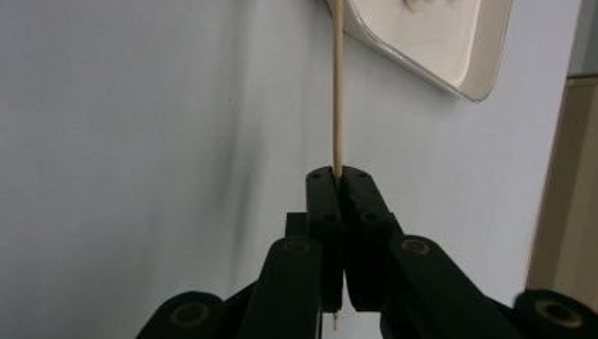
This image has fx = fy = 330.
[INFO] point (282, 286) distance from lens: 2.3 inches
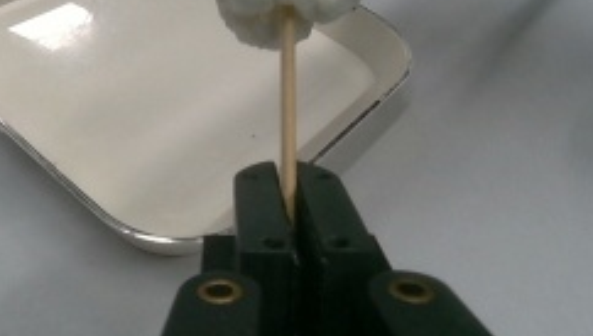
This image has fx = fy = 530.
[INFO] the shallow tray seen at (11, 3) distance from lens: 8.1 inches
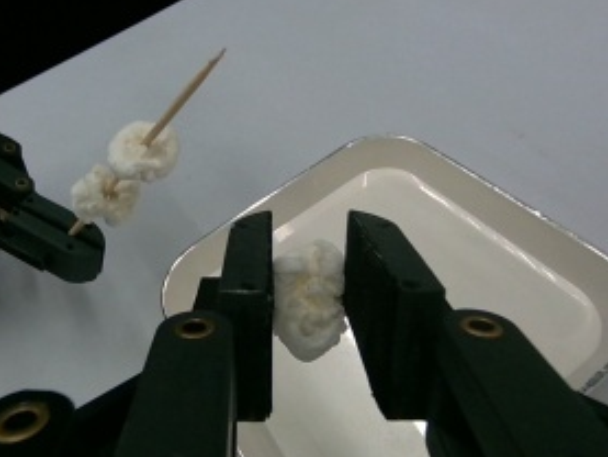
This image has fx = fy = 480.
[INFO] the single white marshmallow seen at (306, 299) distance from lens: 3.6 inches
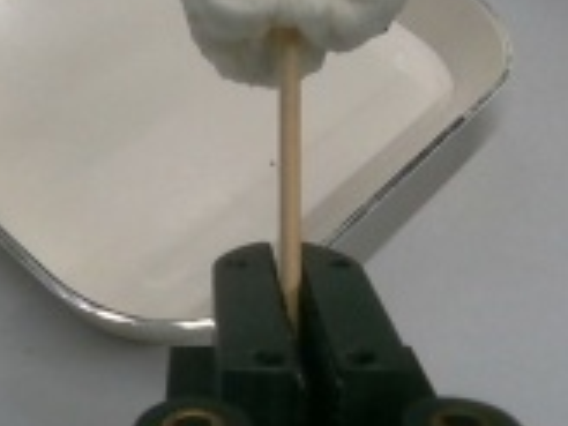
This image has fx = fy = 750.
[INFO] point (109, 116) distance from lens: 7.0 inches
